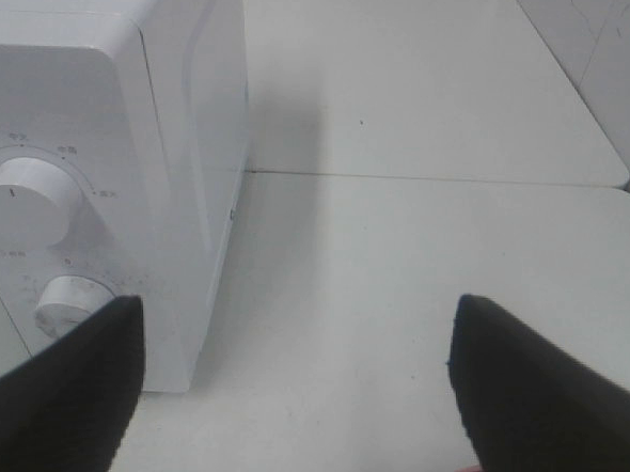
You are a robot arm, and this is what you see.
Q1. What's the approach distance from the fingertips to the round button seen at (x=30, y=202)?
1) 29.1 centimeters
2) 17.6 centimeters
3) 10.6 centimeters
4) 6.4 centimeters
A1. 3

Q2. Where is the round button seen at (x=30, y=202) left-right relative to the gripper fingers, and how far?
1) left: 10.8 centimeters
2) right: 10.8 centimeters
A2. 1

